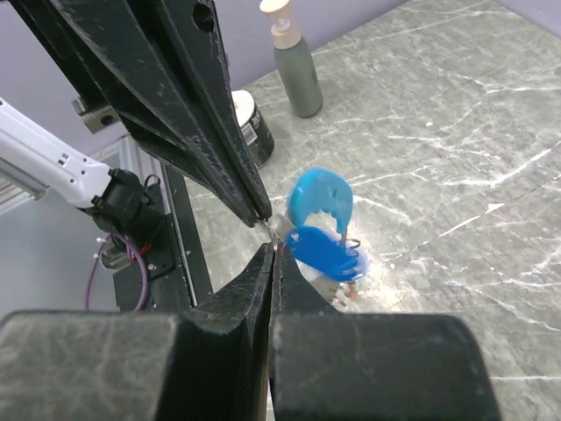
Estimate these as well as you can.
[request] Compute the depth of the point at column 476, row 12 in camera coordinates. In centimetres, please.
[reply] The depth is 67.4 cm.
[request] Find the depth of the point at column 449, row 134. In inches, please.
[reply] 21.7 in, roughly.
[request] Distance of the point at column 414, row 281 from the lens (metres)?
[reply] That's 0.454 m.
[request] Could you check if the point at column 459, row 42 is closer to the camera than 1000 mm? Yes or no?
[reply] yes
